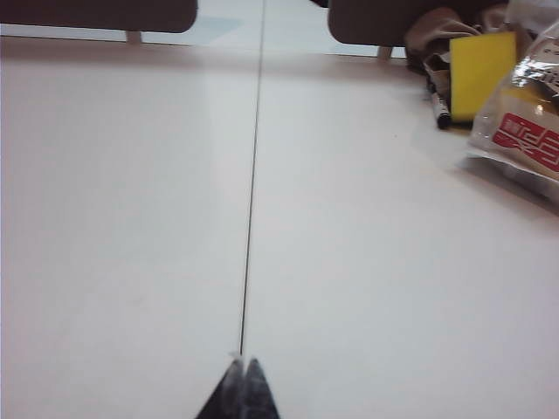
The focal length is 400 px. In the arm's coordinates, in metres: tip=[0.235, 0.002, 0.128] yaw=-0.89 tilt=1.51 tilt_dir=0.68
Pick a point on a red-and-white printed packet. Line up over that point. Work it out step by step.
Red-and-white printed packet: at (525, 121)
Going straight down, the gripper lands: below the picture
Gap right in the picture ≈ 0.215 m
Gap up in the picture ≈ 0.275 m
Picture right, in the arm's axes = (cos(yaw), sin(yaw)) = (cos(-0.89), sin(-0.89)) = (0.629, -0.777)
Picture up, in the arm's axes = (-sin(yaw), cos(yaw)) = (0.777, 0.629)
Move = gap right · picture right + gap up · picture up = 0.215 · (0.629, -0.777) + 0.275 · (0.777, 0.629) = (0.349, 0.006) m
New position = tip + move = (0.235, 0.002) + (0.349, 0.006) = (0.584, 0.008) m
Distance to move = √(0.349² + 0.006²) = 0.349 m
Lined up already (within 0.02 m)? 0.349 ≥ 0.02, so no
